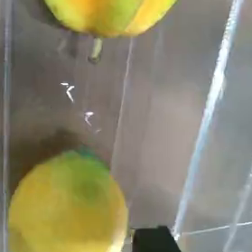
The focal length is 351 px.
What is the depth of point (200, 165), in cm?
25.7
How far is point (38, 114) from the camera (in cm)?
19.9
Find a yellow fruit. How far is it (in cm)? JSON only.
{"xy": [67, 222], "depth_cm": 15.8}
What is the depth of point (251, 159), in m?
0.272
